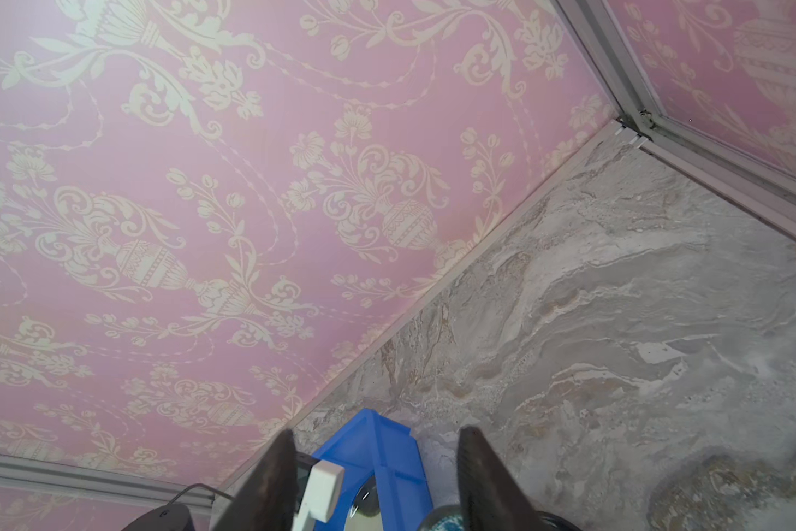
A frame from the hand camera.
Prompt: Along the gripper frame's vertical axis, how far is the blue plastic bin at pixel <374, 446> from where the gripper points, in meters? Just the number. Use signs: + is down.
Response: 0.313

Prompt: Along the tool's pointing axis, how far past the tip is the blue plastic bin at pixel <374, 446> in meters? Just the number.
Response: 0.229

